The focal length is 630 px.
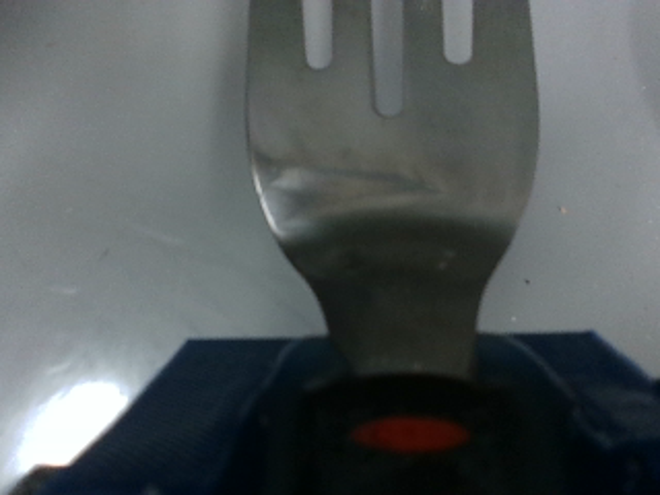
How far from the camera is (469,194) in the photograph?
10.8 cm

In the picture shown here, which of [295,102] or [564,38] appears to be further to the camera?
[564,38]

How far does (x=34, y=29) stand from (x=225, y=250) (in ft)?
0.22

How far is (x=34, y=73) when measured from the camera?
0.14 m

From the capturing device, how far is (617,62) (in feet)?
0.47

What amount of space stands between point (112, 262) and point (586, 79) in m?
0.11

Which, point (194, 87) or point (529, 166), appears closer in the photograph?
point (529, 166)

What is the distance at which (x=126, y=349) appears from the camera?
0.12 meters

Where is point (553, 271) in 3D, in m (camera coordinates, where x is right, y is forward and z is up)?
(0.043, 0.127, -0.005)

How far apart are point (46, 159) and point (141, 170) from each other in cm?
1.9

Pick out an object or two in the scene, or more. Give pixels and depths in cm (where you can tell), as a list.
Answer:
- slotted metal spatula blade [388, 166]: 10.7 cm
- dark blue block [207, 403]

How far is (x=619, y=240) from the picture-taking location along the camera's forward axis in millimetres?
130

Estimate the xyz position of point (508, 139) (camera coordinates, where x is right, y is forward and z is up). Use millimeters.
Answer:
(29, 109, 19)

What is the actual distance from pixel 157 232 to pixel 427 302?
58 mm

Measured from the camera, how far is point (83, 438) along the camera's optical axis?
114 mm

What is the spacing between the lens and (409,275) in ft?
0.34

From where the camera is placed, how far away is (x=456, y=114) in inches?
4.30
